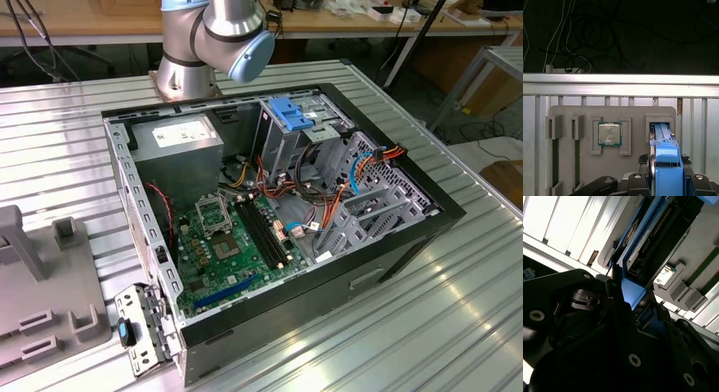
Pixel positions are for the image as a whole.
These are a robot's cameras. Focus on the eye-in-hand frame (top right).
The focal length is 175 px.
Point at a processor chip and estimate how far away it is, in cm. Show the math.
Pixel: (609, 133)
Endpoints: (598, 133), (621, 134)
Apparent size = sqrt((621 - 598)**2 + (134 - 133)**2) = 23 px
Actual size ~ 3.6 cm
Distance = focal length * actual size / apparent size = 175 * 3.6 / 23 = 27.4 cm
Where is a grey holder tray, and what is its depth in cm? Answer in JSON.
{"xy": [636, 112], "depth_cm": 28.0}
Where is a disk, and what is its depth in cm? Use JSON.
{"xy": [666, 158], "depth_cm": 13.4}
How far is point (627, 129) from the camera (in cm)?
27.2
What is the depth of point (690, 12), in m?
1.102
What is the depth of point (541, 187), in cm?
29.4
